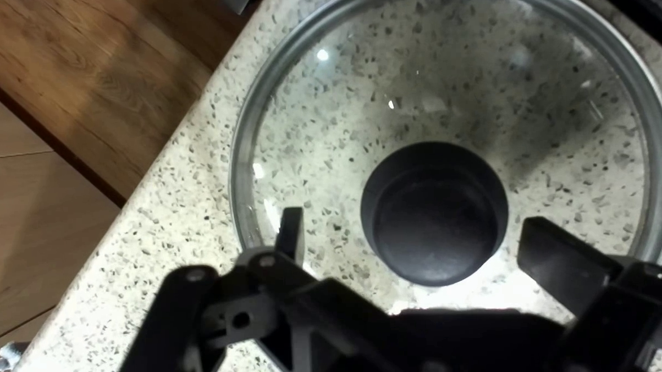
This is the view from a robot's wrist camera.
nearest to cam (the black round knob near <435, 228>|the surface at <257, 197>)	the black round knob near <435, 228>
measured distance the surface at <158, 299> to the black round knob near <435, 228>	9.0 cm
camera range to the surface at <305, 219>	20.6 cm
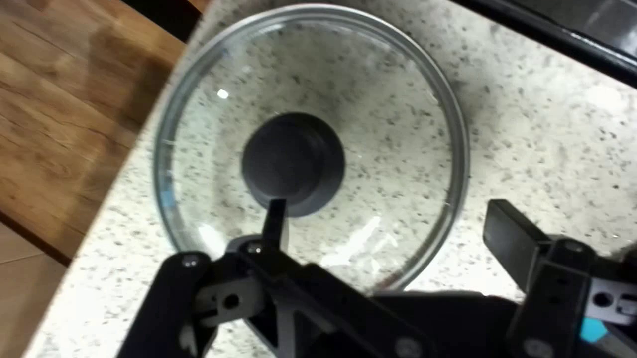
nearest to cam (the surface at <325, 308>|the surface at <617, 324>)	the surface at <325, 308>
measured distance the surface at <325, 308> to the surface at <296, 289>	1.0 cm
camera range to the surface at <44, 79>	124.5 cm
